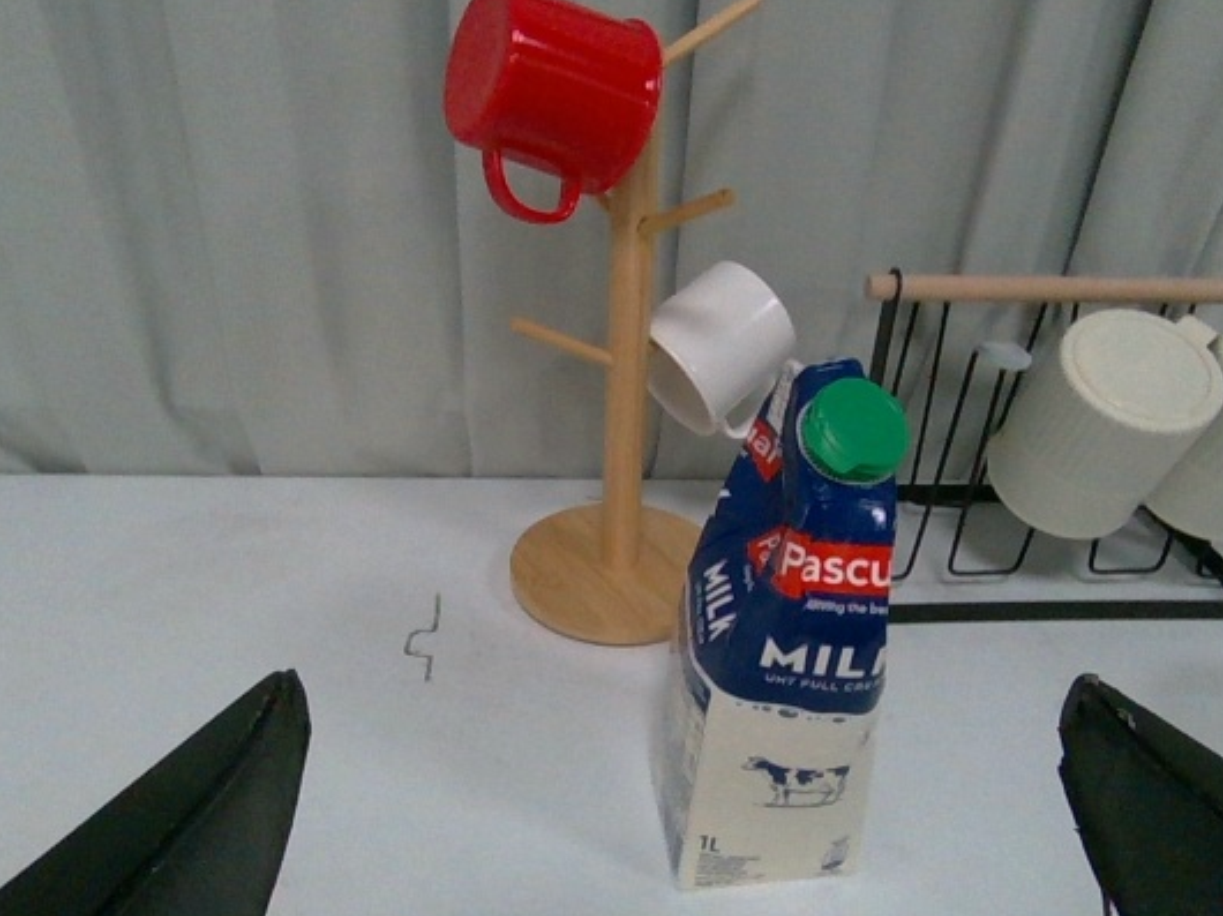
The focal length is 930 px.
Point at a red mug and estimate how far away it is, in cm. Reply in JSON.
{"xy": [550, 79], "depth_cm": 35.3}
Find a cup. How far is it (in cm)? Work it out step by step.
Position in the image: (1108, 414)
Opposite edges: (1017, 516), (1191, 316)
Apparent span = √((1191 − 1017)² + (516 − 316)²) = 265 px
Physical span ≈ 12.9 cm
Distance = focal length × physical span / apparent span = 930 × 12.9 / 265 = 45.3 cm
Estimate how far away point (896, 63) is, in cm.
47.4
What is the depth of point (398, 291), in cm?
53.9
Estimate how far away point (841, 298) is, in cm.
55.0
